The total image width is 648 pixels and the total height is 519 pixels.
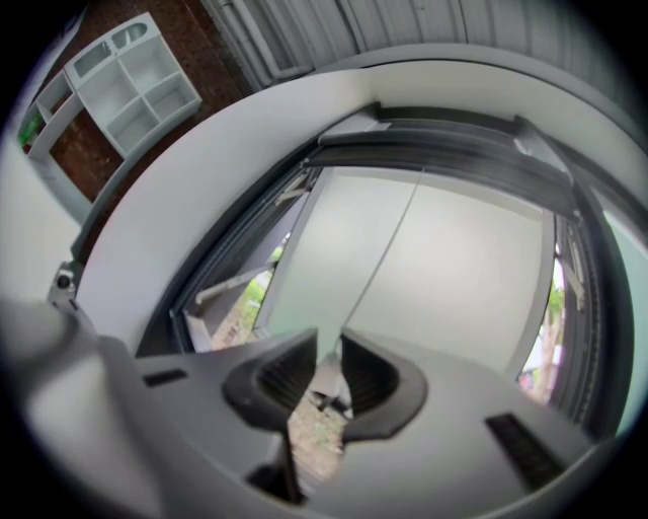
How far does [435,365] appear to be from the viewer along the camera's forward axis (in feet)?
0.881

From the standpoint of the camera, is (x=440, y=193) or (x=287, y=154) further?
(x=287, y=154)

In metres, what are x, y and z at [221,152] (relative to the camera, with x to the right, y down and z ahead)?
(-0.308, -0.297, 0.336)

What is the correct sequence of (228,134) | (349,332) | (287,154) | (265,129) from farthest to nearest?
(287,154)
(265,129)
(228,134)
(349,332)

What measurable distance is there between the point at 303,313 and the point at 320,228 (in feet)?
1.025

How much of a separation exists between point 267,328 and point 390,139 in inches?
31.70

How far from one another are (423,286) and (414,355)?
174 mm

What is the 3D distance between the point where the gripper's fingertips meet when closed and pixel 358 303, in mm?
343

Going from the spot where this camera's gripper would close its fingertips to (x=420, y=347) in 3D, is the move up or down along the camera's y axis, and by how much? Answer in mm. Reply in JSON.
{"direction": "down", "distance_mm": 174}

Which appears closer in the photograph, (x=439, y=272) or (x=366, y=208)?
(x=439, y=272)

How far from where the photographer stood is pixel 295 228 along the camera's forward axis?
561mm

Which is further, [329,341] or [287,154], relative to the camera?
[287,154]

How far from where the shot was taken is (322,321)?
0.461m

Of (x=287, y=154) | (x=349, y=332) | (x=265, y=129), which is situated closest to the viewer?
(x=349, y=332)

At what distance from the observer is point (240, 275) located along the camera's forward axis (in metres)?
0.464

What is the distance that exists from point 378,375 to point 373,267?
385 millimetres

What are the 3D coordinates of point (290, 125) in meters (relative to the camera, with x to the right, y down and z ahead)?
(-0.143, -0.487, 0.458)

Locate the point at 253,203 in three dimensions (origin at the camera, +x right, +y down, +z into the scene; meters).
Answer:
(-0.233, -0.163, 0.435)

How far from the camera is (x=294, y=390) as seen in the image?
0.242 feet

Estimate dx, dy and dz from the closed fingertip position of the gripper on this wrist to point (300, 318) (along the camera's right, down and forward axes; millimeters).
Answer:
(-91, 168, 396)

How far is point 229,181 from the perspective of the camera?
39.3 cm

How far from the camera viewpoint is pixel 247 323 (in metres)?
1.803

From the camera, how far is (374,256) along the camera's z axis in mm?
439

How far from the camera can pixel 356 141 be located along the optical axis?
0.443m

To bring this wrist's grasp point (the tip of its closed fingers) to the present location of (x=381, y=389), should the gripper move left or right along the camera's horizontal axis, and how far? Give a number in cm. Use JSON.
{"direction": "right", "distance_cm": 3.4}

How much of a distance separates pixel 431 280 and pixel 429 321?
106mm

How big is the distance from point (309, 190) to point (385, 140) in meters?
0.327
